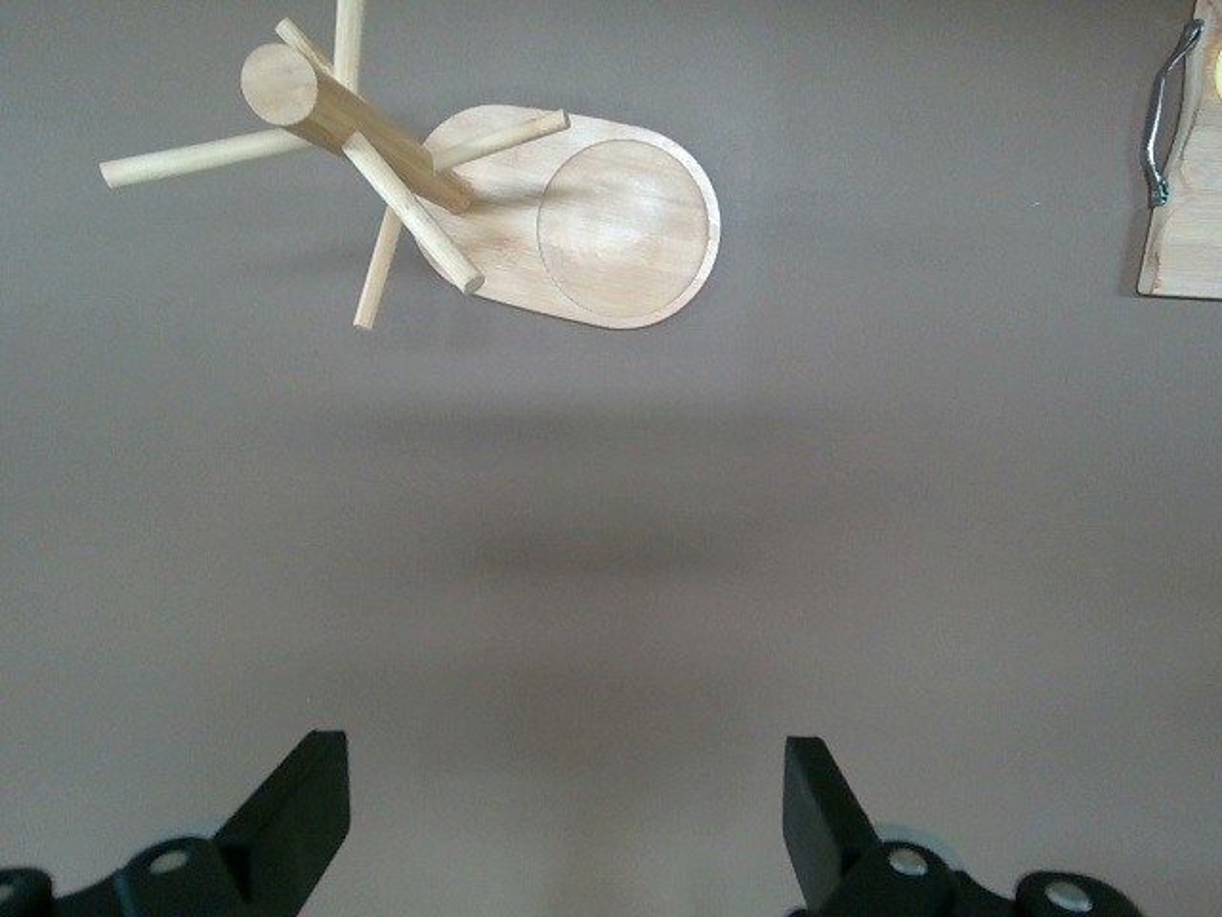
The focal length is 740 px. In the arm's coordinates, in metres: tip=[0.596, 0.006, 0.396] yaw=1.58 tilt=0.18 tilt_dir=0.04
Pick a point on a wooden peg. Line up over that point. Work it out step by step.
Wooden peg: pixel (447, 256)
Going straight down, the gripper lands at: (598, 407)
Error right in the image ≈ -0.046 m
Error up in the image ≈ 0.106 m
Image right, in the arm's axes = (cos(yaw), sin(yaw)) = (cos(1.58), sin(1.58)) = (-0.009, 1.000)
Image up, in the arm's axes = (-sin(yaw), cos(yaw)) = (-1.000, -0.009)
Move = error right · image right + error up · image up = -0.046 · (-0.009, 1.000) + 0.106 · (-1.000, -0.009) = (-0.106, -0.047) m
Goal = tip + move = (0.596, 0.006) + (-0.106, -0.047) = (0.490, -0.041) m
Distance to move = √((-0.106)² + (-0.047)²) = 0.116 m
Lined up before moving (within 0.02 m)? 0.116 ≥ 0.02, so no
